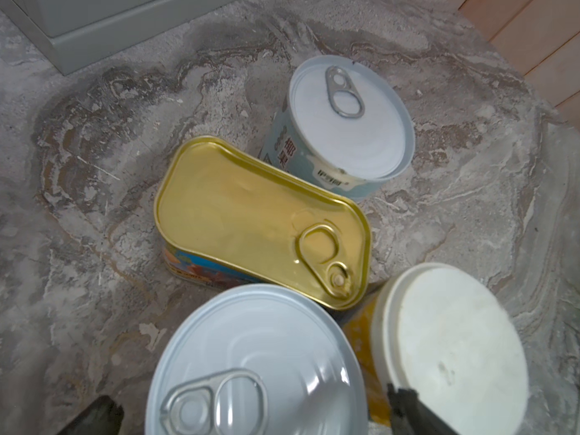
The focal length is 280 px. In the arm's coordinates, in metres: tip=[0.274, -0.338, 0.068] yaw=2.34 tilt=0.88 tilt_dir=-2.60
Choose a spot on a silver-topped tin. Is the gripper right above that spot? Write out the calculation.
Silver-topped tin: pixel (256, 392)
Going straight down, the gripper lands at: (249, 409)
Offset right in the picture ~ 0.001 m
Offset up in the picture ~ 0.004 m
Picture right, in the arm's axes = (cos(yaw), sin(yaw)) = (cos(2.34), sin(2.34)) = (-0.696, 0.718)
Picture up, in the arm's axes = (-sin(yaw), cos(yaw)) = (-0.718, -0.696)
Move = offset right * picture right + offset up * picture up = 0.001 * (-0.696, 0.718) + 0.004 * (-0.718, -0.696) = (-0.004, -0.002) m
Goal = tip + move = (0.274, -0.338) + (-0.004, -0.002) = (0.270, -0.340) m
Length of the move = sqrt((-0.004)**2 + (-0.002)**2) = 0.004 m
Lined up (within 0.02 m)? 0.004 < 0.02, so yes
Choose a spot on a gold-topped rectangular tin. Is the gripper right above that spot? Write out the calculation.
Gold-topped rectangular tin: pixel (250, 215)
Going straight down, the gripper lands at: (249, 409)
Offset right in the picture ~ 0.002 m
Offset up in the picture ~ 0.071 m
Picture right, in the arm's axes = (cos(yaw), sin(yaw)) = (cos(2.34), sin(2.34)) = (-0.696, 0.718)
Picture up, in the arm's axes = (-sin(yaw), cos(yaw)) = (-0.718, -0.696)
Move = offset right * picture right + offset up * picture up = 0.002 * (-0.696, 0.718) + 0.071 * (-0.718, -0.696) = (-0.052, -0.048) m
Goal = tip + move = (0.274, -0.338) + (-0.052, -0.048) = (0.222, -0.386) m
Length of the move = sqrt((-0.052)**2 + (-0.048)**2) = 0.071 m
Lined up (within 0.02 m)? 0.071 >= 0.02, so no
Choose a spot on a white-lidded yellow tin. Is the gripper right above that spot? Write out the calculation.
White-lidded yellow tin: pixel (452, 357)
Going straight down, the gripper lands at: (249, 409)
Offset right in the picture ~ 0.073 m
Offset up in the picture ~ 0.015 m
Picture right, in the arm's axes = (cos(yaw), sin(yaw)) = (cos(2.34), sin(2.34)) = (-0.696, 0.718)
Picture up, in the arm's axes = (-sin(yaw), cos(yaw)) = (-0.718, -0.696)
Move = offset right * picture right + offset up * picture up = 0.073 * (-0.696, 0.718) + 0.015 * (-0.718, -0.696) = (-0.062, 0.042) m
Goal = tip + move = (0.274, -0.338) + (-0.062, 0.042) = (0.212, -0.296) m
Length of the move = sqrt((-0.062)**2 + 0.042**2) = 0.075 m
Lined up (within 0.02 m)? 0.075 >= 0.02, so no
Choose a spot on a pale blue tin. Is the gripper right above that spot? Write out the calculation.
Pale blue tin: pixel (348, 120)
Going straight down, the gripper lands at: (249, 409)
Offset right in the picture ~ 0.052 m
Offset up in the picture ~ 0.125 m
Picture right, in the arm's axes = (cos(yaw), sin(yaw)) = (cos(2.34), sin(2.34)) = (-0.696, 0.718)
Picture up, in the arm's axes = (-sin(yaw), cos(yaw)) = (-0.718, -0.696)
Move = offset right * picture right + offset up * picture up = 0.052 * (-0.696, 0.718) + 0.125 * (-0.718, -0.696) = (-0.126, -0.050) m
Goal = tip + move = (0.274, -0.338) + (-0.126, -0.050) = (0.148, -0.388) m
Length of the move = sqrt((-0.126)**2 + (-0.050)**2) = 0.136 m
Lined up (within 0.02 m)? 0.136 >= 0.02, so no
